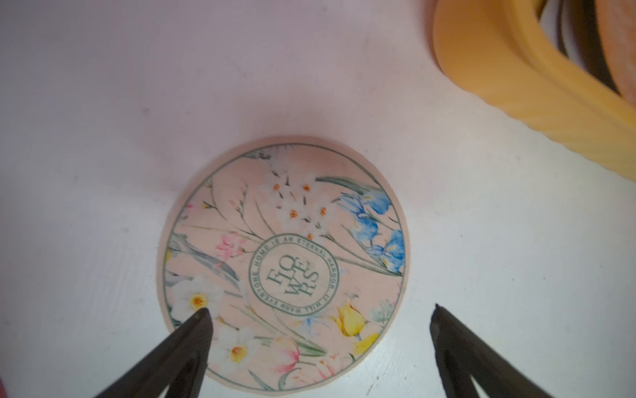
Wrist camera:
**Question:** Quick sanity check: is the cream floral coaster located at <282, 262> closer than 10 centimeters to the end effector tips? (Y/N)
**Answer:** Y.

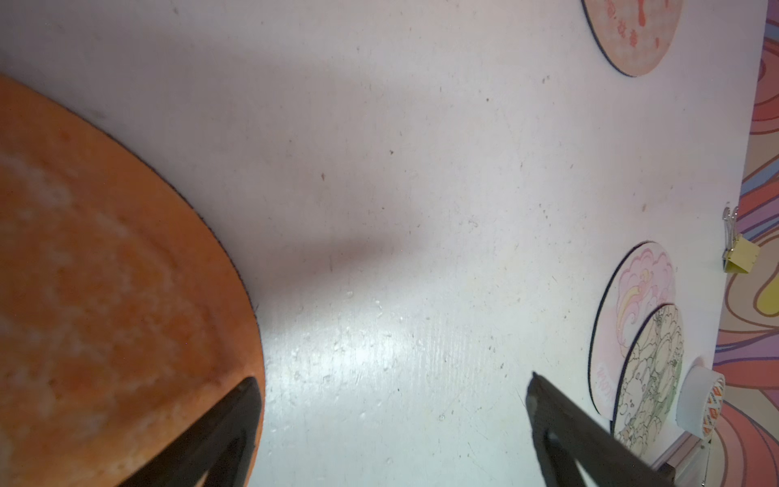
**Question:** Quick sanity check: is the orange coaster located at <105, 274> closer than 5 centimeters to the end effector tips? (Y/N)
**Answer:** N.

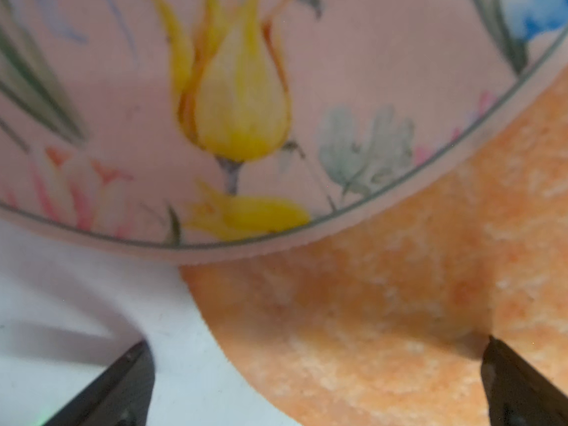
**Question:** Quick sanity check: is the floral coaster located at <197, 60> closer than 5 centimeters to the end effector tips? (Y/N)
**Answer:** N.

